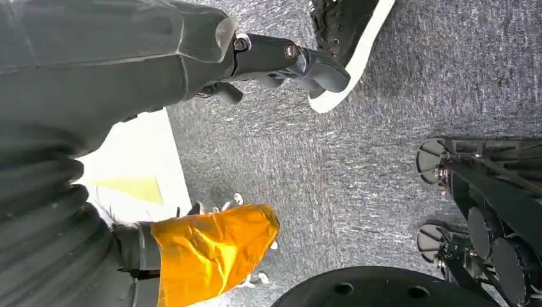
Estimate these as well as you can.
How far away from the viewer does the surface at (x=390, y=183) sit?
~25.6 inches
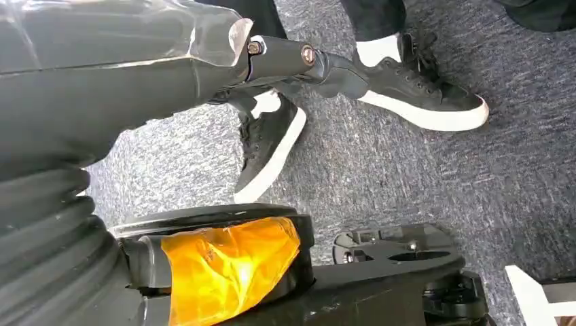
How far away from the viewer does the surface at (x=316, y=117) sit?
~31.2 inches
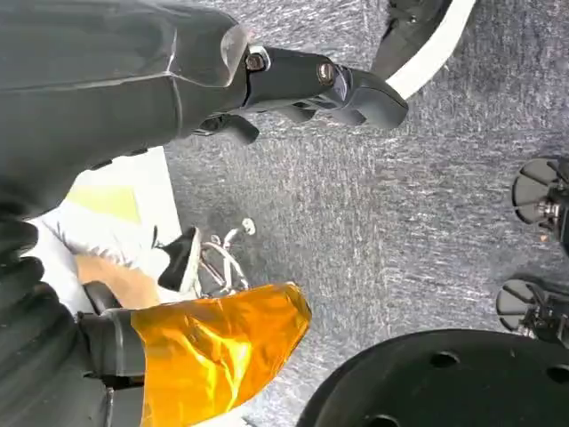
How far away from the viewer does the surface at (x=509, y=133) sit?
~22.4 inches
